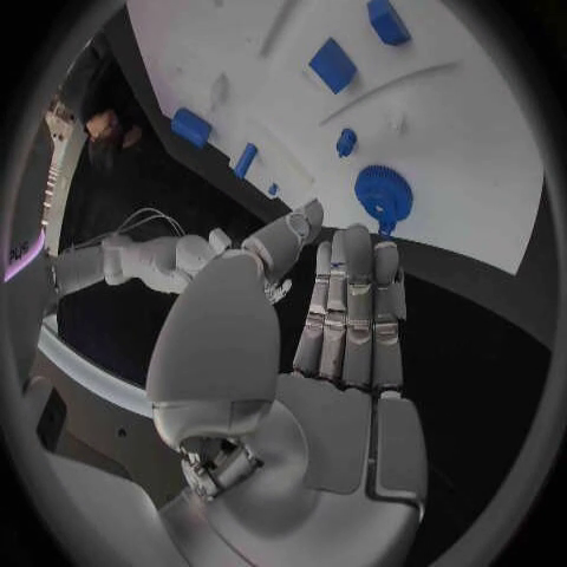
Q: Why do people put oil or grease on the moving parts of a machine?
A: It reduces friction and wear so the parts move smoothly and last longer.
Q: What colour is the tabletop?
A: White or pale grey
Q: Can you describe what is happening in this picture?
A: A grey robotic hand reaches toward a white work surface that has several blue parts spread across it, including a toothed wheel and some blocks. Another robotic hand is visible to the left, and the surroundings are mostly dark. The view is rounded at the edges, as if seen through a wide-angle lens.
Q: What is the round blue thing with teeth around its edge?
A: It looks like a gear.
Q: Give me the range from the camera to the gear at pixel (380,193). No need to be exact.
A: Maybe 123 mm.
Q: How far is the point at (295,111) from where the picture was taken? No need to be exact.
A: Close to 113 mm.
